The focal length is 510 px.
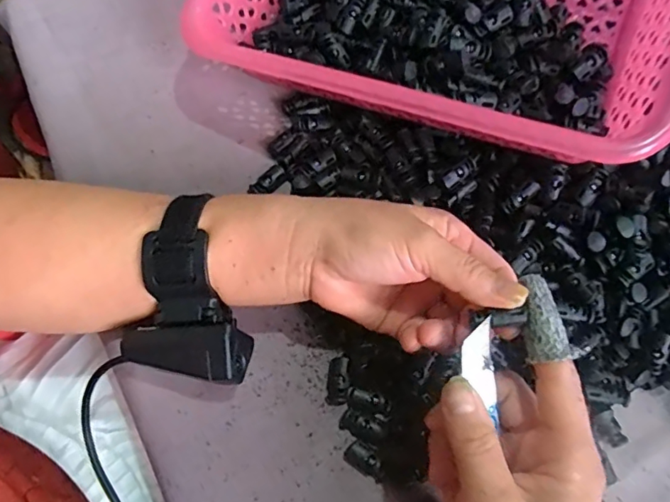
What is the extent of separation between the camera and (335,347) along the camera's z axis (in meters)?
0.333

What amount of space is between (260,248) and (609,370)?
0.744ft

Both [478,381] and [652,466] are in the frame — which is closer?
[478,381]

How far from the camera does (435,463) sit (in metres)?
0.260

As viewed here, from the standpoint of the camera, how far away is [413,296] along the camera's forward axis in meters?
0.294

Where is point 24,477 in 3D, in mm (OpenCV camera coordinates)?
(-172, 126, 286)

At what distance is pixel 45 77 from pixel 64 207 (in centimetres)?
18.0

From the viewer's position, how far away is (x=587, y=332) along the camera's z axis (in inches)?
12.52

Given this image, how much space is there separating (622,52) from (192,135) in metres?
0.311

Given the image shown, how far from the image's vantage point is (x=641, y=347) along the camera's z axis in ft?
1.075

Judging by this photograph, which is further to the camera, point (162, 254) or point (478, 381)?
point (162, 254)

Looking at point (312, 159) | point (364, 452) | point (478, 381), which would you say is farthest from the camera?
point (312, 159)

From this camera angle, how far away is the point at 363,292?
11.10 inches

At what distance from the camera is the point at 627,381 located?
0.319 m

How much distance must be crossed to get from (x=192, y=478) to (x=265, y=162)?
0.213 meters

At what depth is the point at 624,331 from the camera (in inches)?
12.77

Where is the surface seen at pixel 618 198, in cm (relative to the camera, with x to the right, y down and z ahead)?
(18.0, -3.3, 32.6)

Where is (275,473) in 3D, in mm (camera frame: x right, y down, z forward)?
(-36, 133, 306)

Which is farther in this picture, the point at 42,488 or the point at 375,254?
the point at 42,488

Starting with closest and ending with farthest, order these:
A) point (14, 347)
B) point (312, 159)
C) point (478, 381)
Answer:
1. point (478, 381)
2. point (312, 159)
3. point (14, 347)

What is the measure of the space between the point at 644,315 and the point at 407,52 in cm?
22.7

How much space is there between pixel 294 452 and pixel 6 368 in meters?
0.252

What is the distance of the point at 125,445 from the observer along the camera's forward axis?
38.7 centimetres
